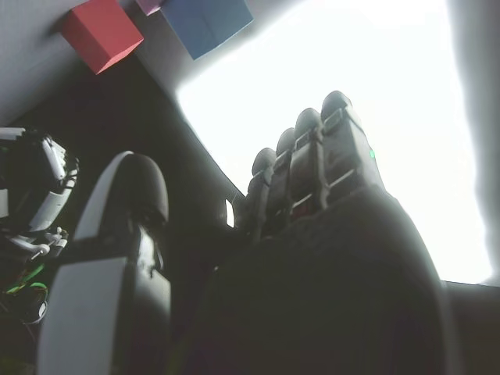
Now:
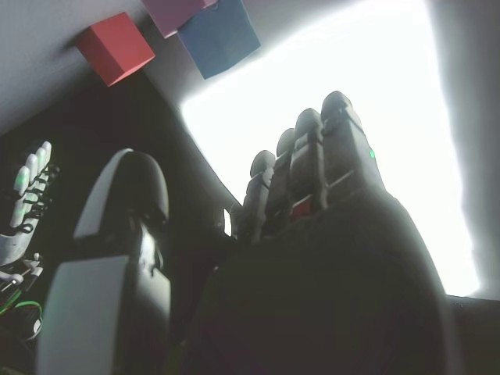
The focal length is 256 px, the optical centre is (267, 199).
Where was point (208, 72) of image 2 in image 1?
[196, 51]
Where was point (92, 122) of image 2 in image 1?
[89, 114]
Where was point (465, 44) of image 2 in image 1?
[480, 12]
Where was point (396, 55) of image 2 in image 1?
[404, 28]
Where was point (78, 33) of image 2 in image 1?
[59, 18]
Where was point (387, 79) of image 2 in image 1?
[394, 55]
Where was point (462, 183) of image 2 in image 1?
[475, 166]
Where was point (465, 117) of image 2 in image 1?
[480, 94]
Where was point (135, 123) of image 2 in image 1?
[132, 113]
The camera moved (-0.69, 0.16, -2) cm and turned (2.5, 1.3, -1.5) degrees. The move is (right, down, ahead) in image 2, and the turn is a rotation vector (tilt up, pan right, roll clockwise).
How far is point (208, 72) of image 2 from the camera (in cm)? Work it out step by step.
Match in image 1: (196, 51)
Lens distortion: small
Without the rotation = (196, 51) rotated by (-2.5, -1.3, 1.5) degrees = (195, 63)
Parallax in x = 195 - 208 = -13 px
Pixels from centre = 195 - 267 = -72 px
Depth = (focal length * move right - pixels from centre * move ahead) / parallax = (256 * (-0.69) - (-72) * (-2)) / (-13) = (-176.64 - 144) / (-13) = -320.64 / (-13) = 24.7 cm
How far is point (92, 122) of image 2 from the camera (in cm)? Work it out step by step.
Match in image 1: (89, 114)
Lens distortion: small
Without the rotation = (89, 114) rotated by (-2.5, -1.3, 1.5) degrees = (85, 120)
Parallax in x = 85 - 92 = -7 px, too small to triangulate
Estimated depth: about 71.7 cm
